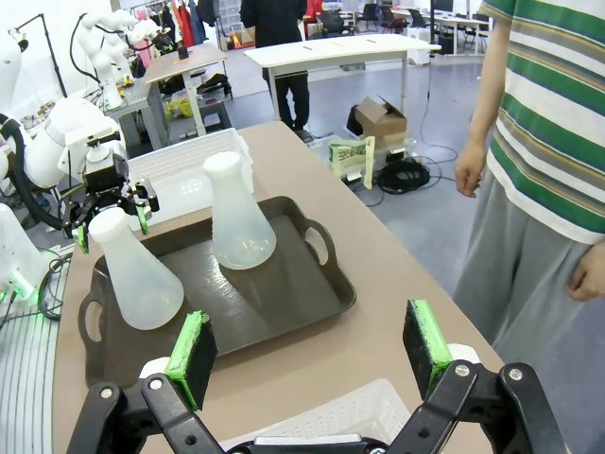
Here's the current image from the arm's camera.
1. How far does point <501, 321> sit from point <287, 429> in cm? Roughly is fine. Answer in JSON.
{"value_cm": 66}
2. Tell me how much more distant point <354, 318> is than point <190, 399>. [cm] Roughly is fine. Answer in JSON.
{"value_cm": 34}
3. which one closer to camera, point <178, 96> or point <501, 321>? Answer in JSON.
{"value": "point <501, 321>"}
4. the depth at point <455, 248> in cm? Roughly is fine. Answer in JSON.
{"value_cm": 168}
5. I want to know how far point <457, 35> is from the camera. [cm] Roughly is fine. Answer in JSON.
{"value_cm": 449}
6. How far is point <178, 96> from point <455, 248> in cm? Roughly is fine. Answer in JSON.
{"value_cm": 404}
7. From where this photo was taken, how far away is point <287, 429> in cm? Roughly is fine. Answer in JSON.
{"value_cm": 28}
